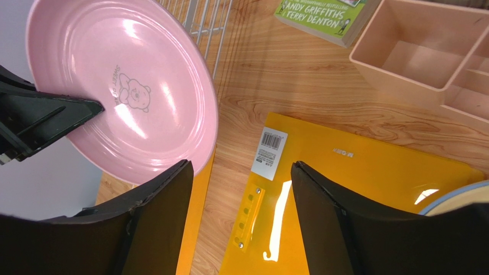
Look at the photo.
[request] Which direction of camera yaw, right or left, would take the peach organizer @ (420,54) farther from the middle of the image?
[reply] left
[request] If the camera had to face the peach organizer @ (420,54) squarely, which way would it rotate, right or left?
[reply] right
